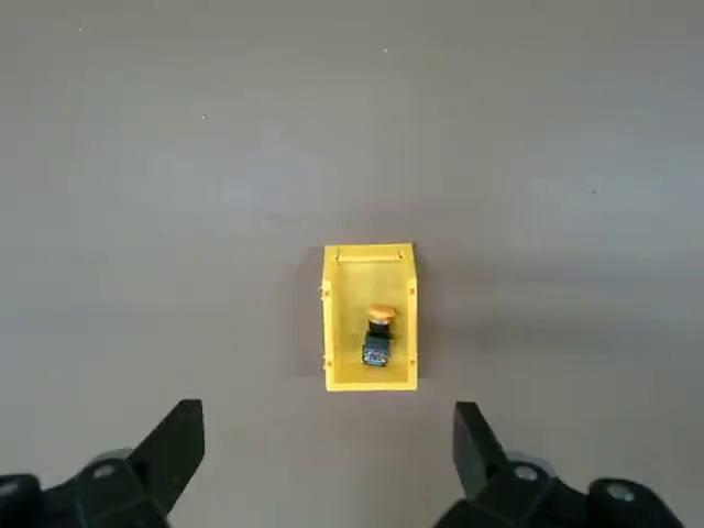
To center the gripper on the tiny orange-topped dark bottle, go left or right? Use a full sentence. With respect to the fingers, the tiny orange-topped dark bottle is located on the right.
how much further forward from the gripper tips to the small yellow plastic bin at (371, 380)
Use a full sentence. In the gripper's forward direction, the gap from the tips to the small yellow plastic bin measures 384 millimeters.
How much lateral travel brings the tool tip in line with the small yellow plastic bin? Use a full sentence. To be in line with the small yellow plastic bin, the fingertips should slide 24 millimeters right.
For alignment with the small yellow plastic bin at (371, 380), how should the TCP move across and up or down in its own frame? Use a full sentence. In the tool frame, pointing the fingers straight at the small yellow plastic bin at (371, 380) calls for a shift of 24 millimeters right and 142 millimeters down.
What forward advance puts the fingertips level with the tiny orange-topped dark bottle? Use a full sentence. Projected onto the approach axis, the distance from the fingertips to the tiny orange-topped dark bottle comes to 419 millimeters.
